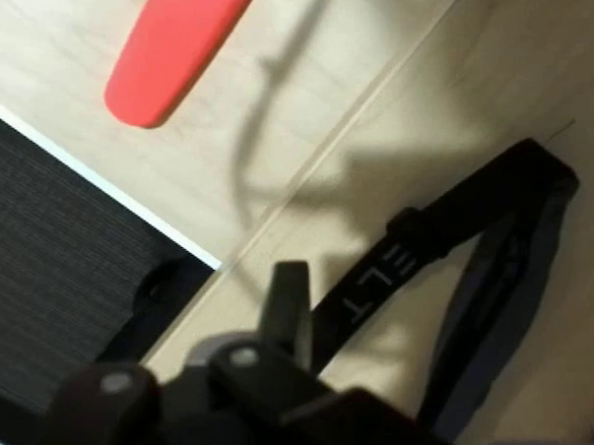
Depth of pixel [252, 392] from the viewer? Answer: approx. 10.7 cm
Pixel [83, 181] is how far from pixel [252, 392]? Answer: approx. 114.4 cm
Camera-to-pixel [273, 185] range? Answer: approx. 44.7 cm
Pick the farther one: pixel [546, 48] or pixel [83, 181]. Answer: pixel [83, 181]
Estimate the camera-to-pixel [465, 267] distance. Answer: approx. 38.3 cm
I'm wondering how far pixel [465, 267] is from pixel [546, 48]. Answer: approx. 12.2 cm
